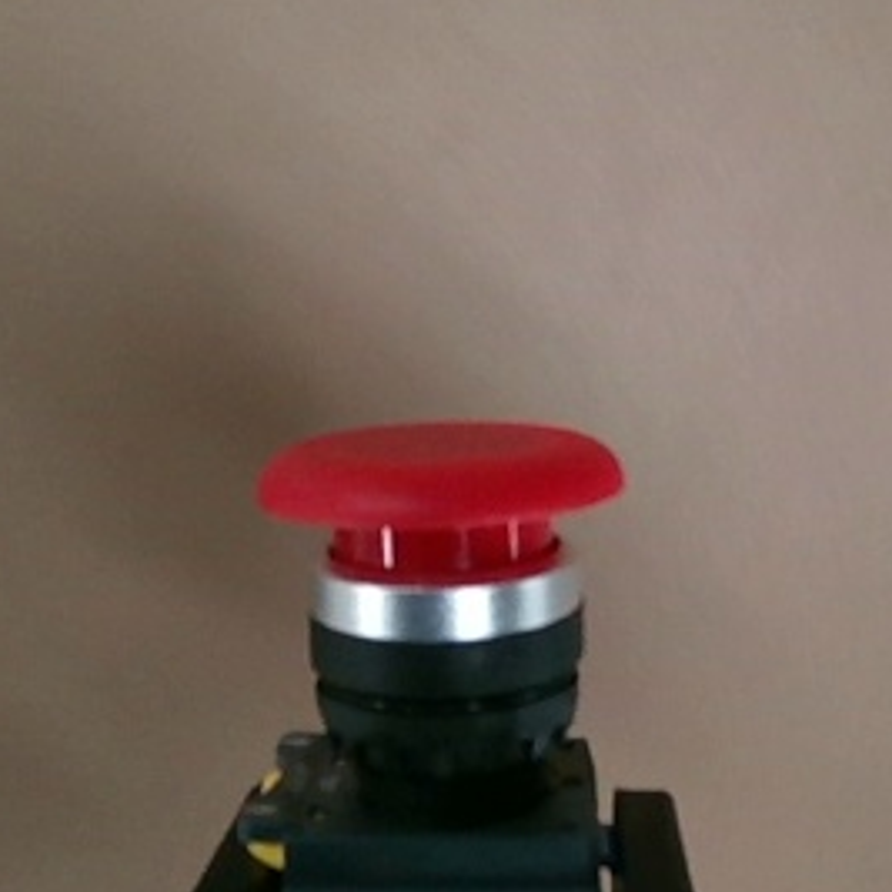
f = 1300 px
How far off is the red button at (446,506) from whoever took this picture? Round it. The picture puts the red button at (446,506) at a depth of 5 in.
